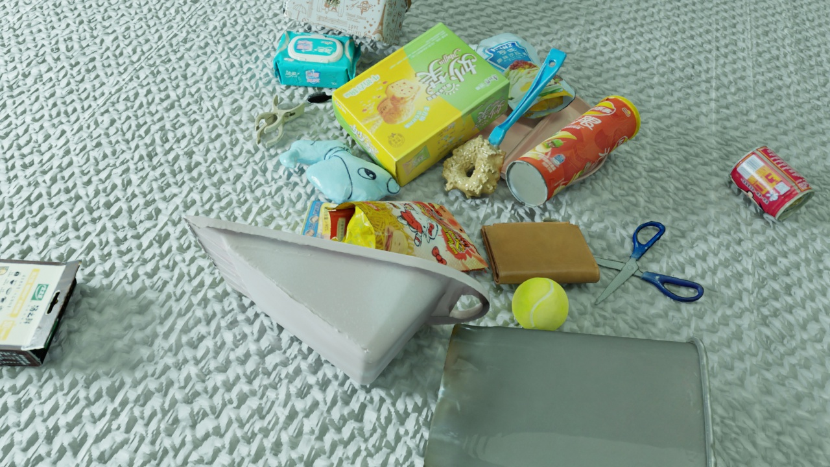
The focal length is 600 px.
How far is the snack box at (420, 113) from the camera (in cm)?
86.0
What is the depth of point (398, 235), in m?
0.669
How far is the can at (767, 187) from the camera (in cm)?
85.2
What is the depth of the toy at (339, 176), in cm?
80.9
